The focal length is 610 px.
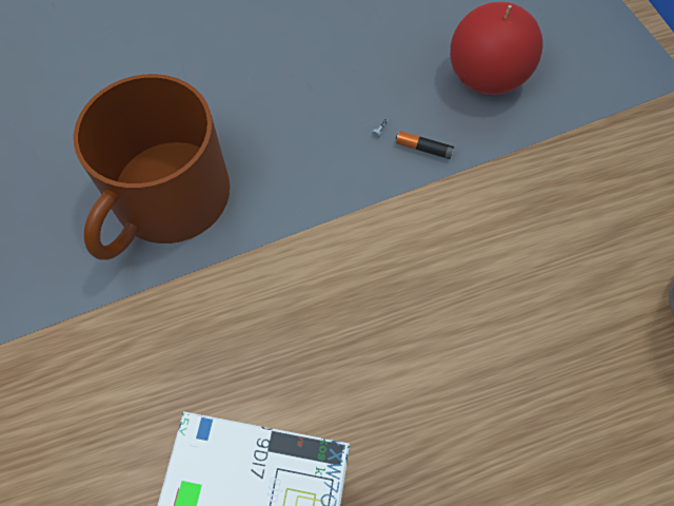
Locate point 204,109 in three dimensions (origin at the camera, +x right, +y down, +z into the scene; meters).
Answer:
(-0.087, -0.095, 0.399)

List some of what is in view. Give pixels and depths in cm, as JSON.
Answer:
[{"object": "mug", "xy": [147, 149], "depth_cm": 47.6}, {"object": "battery", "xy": [424, 144], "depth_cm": 47.3}]

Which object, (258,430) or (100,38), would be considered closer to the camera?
(258,430)

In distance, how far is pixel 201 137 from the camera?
1.510ft

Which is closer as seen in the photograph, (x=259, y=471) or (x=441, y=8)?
(x=259, y=471)

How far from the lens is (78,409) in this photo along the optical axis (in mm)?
395

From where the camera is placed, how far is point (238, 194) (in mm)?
464

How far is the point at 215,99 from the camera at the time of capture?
502 millimetres

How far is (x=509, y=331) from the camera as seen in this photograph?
1.381ft

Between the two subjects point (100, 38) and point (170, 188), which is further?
point (100, 38)

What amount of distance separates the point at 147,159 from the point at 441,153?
22.8 cm

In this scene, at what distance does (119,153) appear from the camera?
1.488 ft

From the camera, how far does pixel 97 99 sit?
1.324ft

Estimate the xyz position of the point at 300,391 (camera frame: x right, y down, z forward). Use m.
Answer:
(-0.024, 0.091, 0.402)

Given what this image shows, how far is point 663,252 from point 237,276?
1.006 ft

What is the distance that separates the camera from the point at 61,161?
0.475 m

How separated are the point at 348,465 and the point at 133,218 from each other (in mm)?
217

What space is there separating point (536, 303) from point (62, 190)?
361 millimetres
